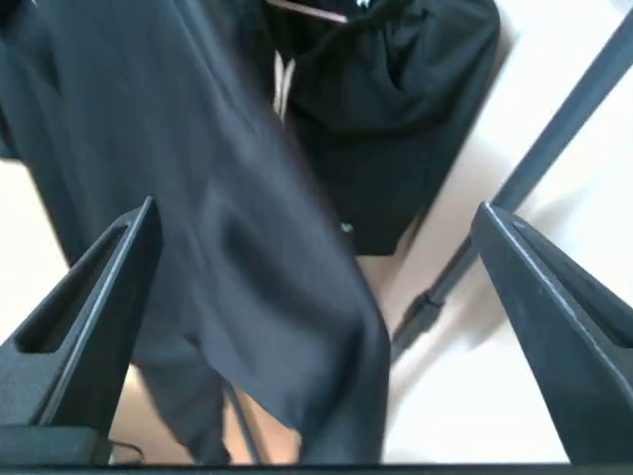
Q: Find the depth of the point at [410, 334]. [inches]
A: 18.7 inches
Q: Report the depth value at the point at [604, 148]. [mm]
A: 412 millimeters
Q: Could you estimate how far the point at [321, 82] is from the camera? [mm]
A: 569 millimeters
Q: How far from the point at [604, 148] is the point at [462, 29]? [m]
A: 0.195 meters
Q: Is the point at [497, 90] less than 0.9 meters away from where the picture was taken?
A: Yes
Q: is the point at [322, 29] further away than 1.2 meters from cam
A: No
